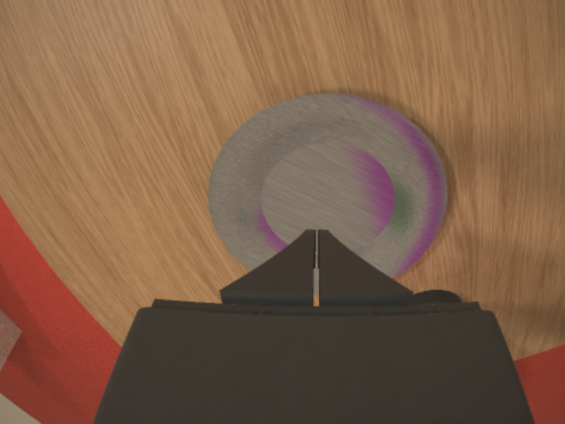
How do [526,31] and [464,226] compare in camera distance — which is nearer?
[526,31]

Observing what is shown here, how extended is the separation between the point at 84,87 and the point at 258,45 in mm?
148

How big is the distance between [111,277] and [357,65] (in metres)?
0.338

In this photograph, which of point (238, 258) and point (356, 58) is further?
point (238, 258)

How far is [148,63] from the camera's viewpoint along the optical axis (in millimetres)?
238

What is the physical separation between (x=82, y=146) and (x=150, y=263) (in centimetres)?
13.8

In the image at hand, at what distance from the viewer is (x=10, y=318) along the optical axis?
182.6 cm

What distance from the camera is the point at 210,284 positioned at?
36.6cm

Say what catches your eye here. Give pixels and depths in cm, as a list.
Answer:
- plate (328, 181): 27.9 cm

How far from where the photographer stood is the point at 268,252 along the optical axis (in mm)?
319

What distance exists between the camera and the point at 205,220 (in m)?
0.317

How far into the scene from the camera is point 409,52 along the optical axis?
21.8 centimetres

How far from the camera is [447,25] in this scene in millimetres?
203

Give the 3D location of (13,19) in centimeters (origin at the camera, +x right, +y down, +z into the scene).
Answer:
(-23.2, -16.1, 21.5)

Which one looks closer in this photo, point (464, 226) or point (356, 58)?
point (356, 58)

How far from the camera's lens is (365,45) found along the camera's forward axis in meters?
0.219

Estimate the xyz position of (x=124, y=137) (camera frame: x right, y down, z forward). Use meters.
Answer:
(-0.132, -0.061, 0.275)

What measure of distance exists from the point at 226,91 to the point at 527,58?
0.227 meters
